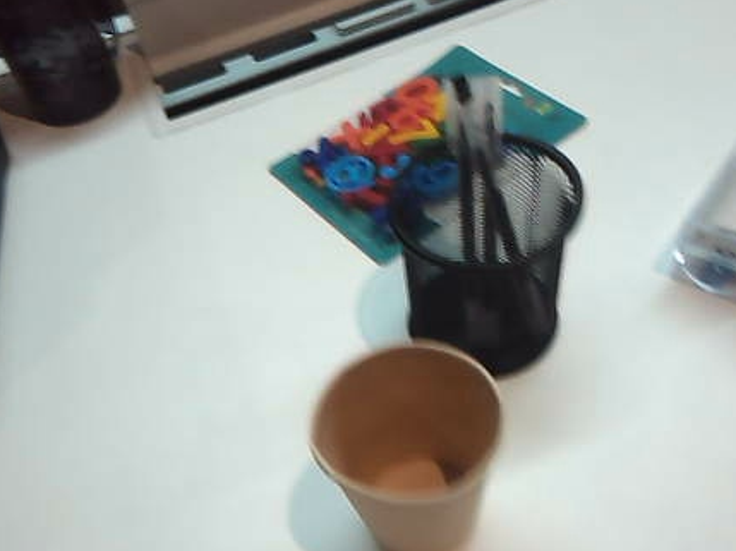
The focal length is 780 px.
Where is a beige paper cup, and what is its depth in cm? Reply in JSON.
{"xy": [407, 447], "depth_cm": 37.6}
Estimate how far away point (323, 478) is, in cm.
39.7
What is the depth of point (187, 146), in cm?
57.3
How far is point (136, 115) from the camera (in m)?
0.607
